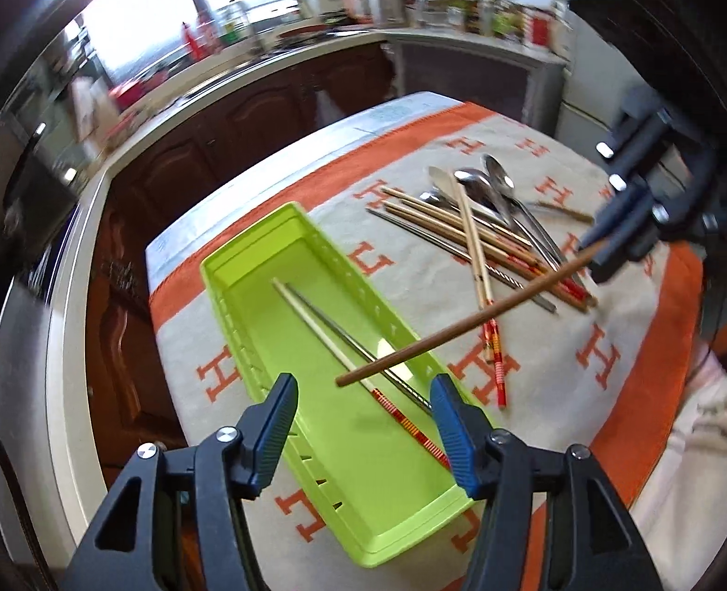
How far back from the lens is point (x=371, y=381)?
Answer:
It's roughly 21.9cm from the lens.
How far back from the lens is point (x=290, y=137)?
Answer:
It's roughly 90.3cm from the lens.
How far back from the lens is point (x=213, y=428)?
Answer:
It's roughly 21.6cm from the lens.
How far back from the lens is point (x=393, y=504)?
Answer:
It's roughly 16.7cm from the lens.
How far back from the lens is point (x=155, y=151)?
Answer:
It's roughly 61.5cm from the lens.
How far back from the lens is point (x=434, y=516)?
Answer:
It's roughly 13.7cm from the lens.
